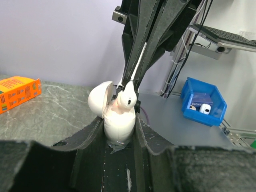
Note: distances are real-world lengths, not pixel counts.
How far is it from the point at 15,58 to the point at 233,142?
991mm

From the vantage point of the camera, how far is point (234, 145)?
0.611 m

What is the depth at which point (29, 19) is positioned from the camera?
0.609m

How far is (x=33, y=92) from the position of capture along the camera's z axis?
0.572m

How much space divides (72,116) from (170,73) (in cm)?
49.0

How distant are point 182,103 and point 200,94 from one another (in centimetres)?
10.7

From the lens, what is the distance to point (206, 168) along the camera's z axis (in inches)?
1.26

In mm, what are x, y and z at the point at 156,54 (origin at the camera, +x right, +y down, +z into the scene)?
(30, -45, 163)

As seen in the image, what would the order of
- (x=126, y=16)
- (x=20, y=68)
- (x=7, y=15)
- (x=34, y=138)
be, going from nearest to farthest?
(x=126, y=16), (x=34, y=138), (x=7, y=15), (x=20, y=68)

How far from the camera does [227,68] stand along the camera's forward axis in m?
0.809

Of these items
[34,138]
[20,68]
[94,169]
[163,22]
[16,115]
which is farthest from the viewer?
[20,68]

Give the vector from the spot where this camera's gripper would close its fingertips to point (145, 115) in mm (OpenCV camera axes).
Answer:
(79, 56, 490)

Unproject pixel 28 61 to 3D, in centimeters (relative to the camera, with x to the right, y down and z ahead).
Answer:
(-44.0, -15.9, 69.3)

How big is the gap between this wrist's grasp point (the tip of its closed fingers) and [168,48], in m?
0.093

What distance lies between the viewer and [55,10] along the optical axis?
600mm

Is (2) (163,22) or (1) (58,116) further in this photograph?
(1) (58,116)

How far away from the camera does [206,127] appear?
0.669 meters

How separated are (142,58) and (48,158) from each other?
0.098 m

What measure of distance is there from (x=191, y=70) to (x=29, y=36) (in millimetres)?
758

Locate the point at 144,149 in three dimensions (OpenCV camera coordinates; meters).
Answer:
(0.007, 0.023, 0.069)

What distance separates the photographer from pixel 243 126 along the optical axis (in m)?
1.039

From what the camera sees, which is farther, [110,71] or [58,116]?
[110,71]

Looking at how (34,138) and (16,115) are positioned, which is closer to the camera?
(34,138)

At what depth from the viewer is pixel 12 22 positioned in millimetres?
608

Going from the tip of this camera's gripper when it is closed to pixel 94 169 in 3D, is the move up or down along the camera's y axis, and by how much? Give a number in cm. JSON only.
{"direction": "down", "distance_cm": 2.0}

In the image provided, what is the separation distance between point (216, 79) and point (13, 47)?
985 millimetres

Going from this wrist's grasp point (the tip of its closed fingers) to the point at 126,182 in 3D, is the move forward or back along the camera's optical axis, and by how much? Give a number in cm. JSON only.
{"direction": "forward", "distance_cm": 23.8}
